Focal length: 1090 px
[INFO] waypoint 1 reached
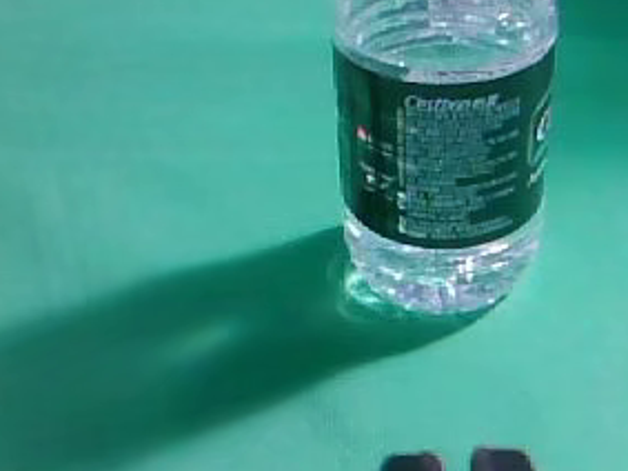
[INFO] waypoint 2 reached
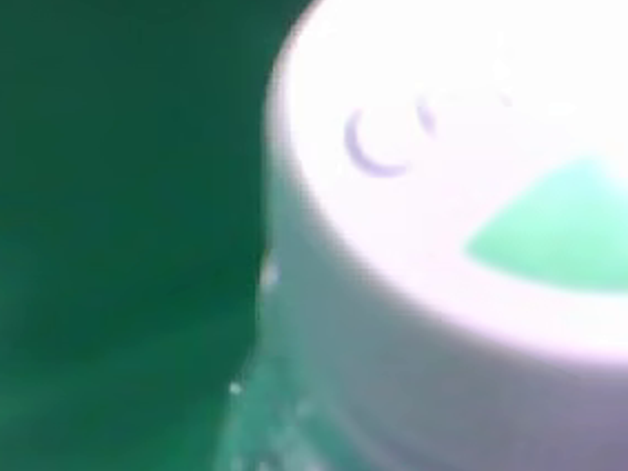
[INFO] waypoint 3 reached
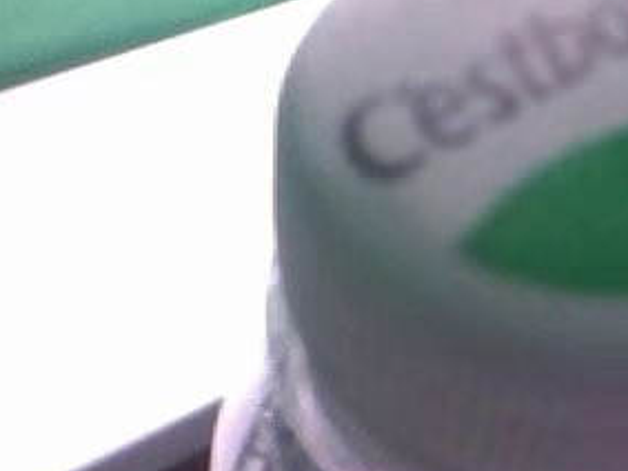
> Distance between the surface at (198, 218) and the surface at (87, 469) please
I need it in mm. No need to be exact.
My estimate is 146mm.
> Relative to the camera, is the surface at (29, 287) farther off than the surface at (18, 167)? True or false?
false
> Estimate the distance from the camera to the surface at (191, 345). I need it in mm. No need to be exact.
Somewhere near 380mm.
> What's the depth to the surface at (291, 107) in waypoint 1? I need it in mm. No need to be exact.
420mm.
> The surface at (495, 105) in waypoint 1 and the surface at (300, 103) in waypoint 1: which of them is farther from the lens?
the surface at (300, 103) in waypoint 1
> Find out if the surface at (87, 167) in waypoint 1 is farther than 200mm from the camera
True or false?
true
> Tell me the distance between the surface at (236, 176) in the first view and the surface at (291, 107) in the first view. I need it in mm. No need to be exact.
It's about 46mm.
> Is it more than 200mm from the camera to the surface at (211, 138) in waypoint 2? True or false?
true
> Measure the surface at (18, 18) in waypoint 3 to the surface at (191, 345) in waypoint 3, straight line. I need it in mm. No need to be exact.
The distance is about 261mm.
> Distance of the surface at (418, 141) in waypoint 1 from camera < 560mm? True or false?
true
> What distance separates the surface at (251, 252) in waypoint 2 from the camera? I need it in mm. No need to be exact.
It's 447mm away.
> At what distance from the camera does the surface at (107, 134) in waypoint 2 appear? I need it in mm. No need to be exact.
About 494mm from the camera.
